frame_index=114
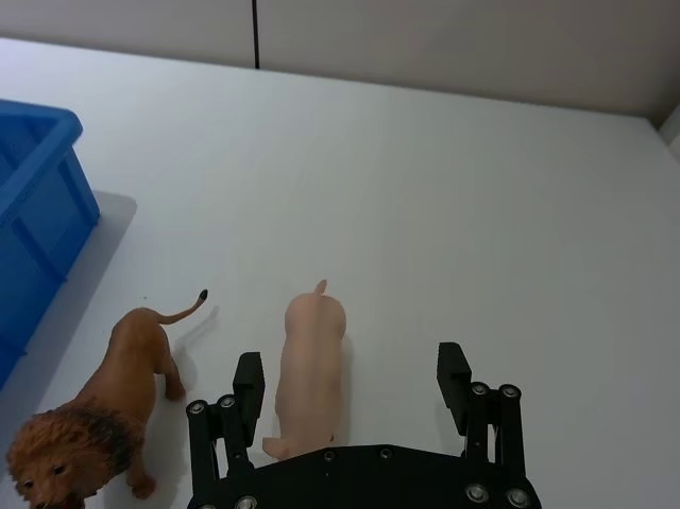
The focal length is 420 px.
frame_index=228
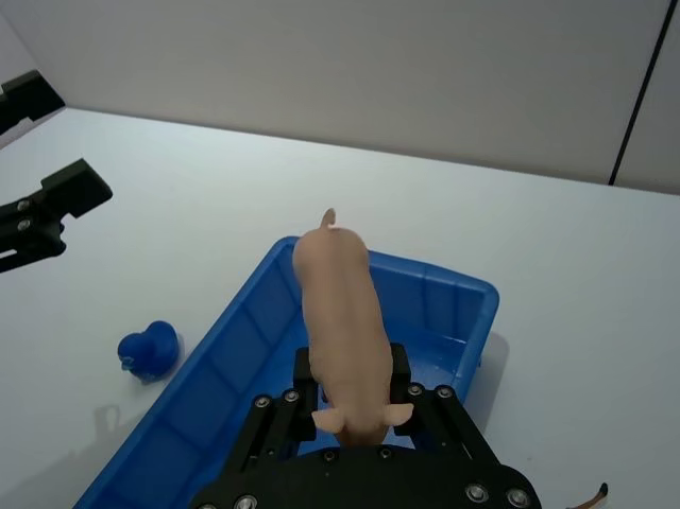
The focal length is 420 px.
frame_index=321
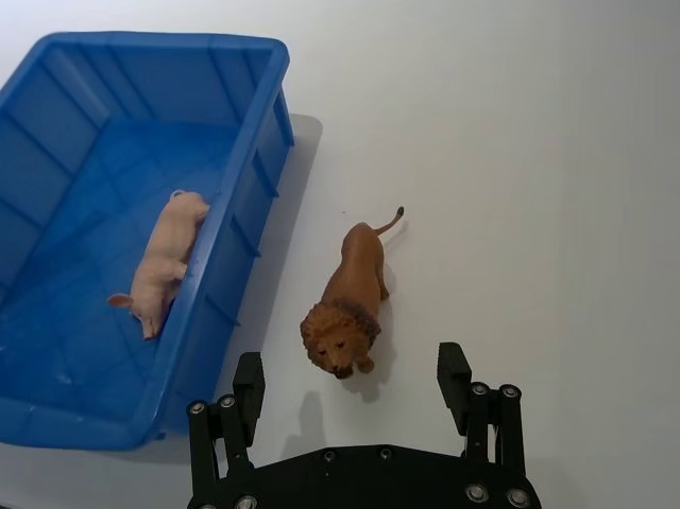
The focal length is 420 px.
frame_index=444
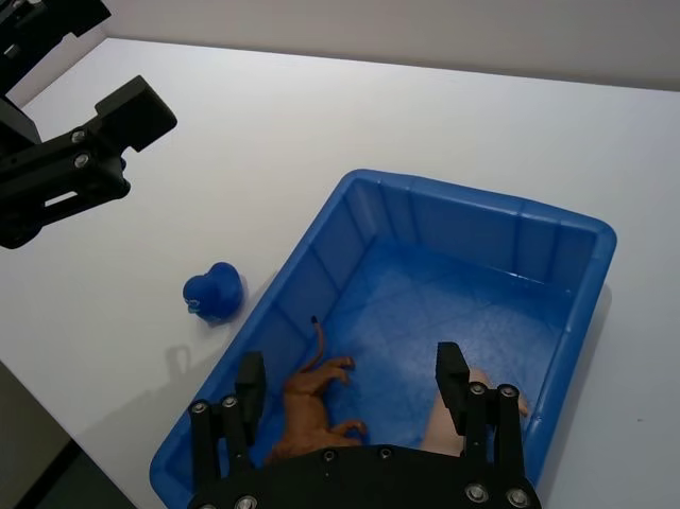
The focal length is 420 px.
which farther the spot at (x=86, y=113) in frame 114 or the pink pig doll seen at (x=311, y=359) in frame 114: the spot at (x=86, y=113) in frame 114
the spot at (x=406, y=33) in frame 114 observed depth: 403 mm
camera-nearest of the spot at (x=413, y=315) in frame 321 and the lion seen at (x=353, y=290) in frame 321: the lion seen at (x=353, y=290) in frame 321
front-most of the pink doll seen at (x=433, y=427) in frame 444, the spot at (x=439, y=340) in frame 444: the pink doll seen at (x=433, y=427) in frame 444
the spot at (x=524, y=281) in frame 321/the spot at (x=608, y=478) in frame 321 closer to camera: the spot at (x=608, y=478) in frame 321
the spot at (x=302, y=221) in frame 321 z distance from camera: 283 mm
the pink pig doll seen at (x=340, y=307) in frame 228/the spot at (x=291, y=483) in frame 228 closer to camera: the spot at (x=291, y=483) in frame 228
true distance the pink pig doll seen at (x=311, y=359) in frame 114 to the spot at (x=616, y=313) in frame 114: 213 mm
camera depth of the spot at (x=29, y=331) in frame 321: 260 mm
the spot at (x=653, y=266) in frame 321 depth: 245 mm
